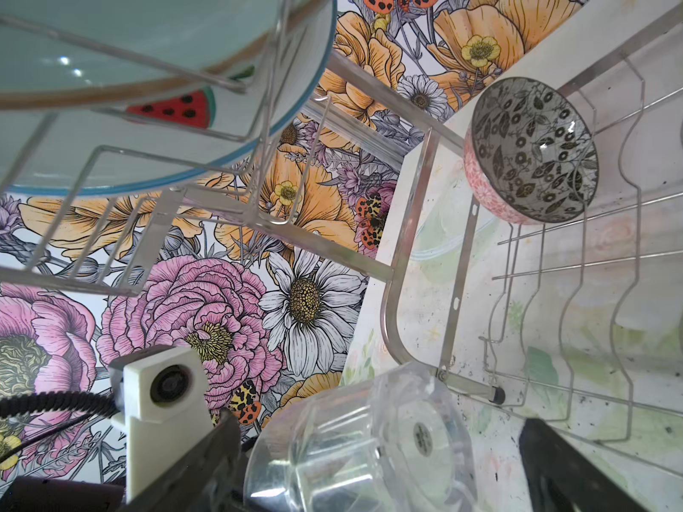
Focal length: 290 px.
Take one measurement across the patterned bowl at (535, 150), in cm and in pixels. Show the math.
True span ≈ 11.9 cm
Edge pixels: (493, 82), (575, 216)
Span in pixels = √((575 - 493)² + (216 - 82)²) = 157 px
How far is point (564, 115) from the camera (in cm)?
24.8
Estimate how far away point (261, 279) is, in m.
0.688
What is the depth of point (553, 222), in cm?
21.5
